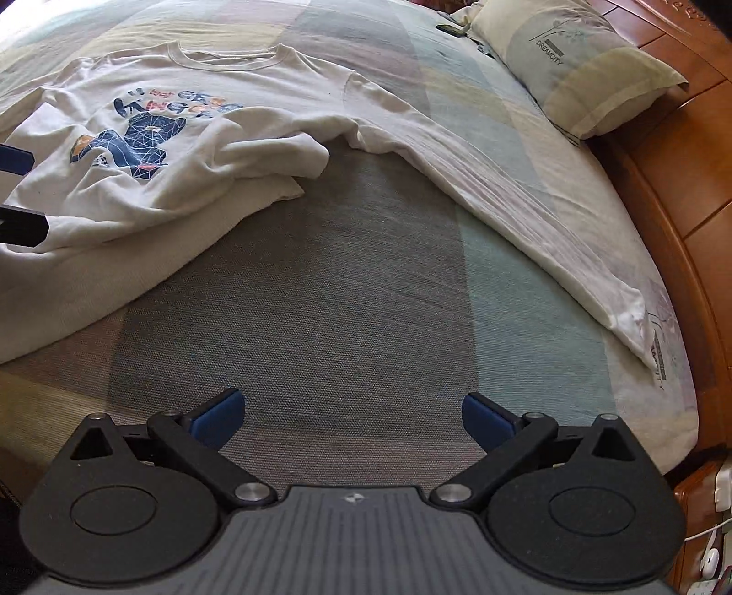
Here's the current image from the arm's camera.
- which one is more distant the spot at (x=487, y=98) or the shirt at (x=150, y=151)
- the spot at (x=487, y=98)
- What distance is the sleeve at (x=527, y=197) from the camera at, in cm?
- 35.3 cm
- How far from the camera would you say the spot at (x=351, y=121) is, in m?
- 0.265 m
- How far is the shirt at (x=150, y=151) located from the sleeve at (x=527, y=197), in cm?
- 40.1 cm
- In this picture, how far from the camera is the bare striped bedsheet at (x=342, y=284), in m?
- 0.229 m
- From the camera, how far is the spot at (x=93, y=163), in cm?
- 17.5 cm
